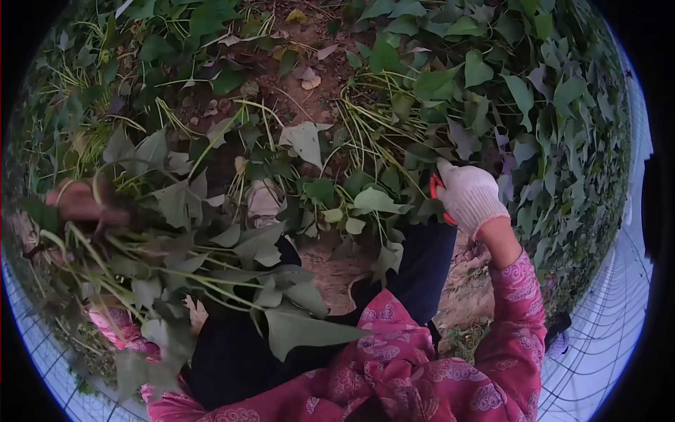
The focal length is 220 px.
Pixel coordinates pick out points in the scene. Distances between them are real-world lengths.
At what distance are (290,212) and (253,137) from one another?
0.545 feet

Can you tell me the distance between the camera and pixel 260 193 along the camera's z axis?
0.41 m

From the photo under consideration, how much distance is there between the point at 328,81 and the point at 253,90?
139 millimetres

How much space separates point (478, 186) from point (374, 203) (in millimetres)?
145

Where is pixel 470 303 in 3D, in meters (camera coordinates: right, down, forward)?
(0.667, 0.444, 0.790)

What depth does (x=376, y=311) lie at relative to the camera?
14.38 inches

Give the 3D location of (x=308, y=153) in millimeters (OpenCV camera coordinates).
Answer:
(-28, -74, 279)

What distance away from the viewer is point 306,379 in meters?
0.17

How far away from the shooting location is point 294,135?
10.70 inches

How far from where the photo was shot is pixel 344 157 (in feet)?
1.33

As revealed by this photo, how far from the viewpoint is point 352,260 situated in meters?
0.60

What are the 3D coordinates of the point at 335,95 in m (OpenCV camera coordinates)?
(0.010, -0.205, 0.351)

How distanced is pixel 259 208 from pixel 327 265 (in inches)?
11.30

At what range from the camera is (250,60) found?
261 millimetres

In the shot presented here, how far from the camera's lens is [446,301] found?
76.3cm

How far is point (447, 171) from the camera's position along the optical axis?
0.27 m
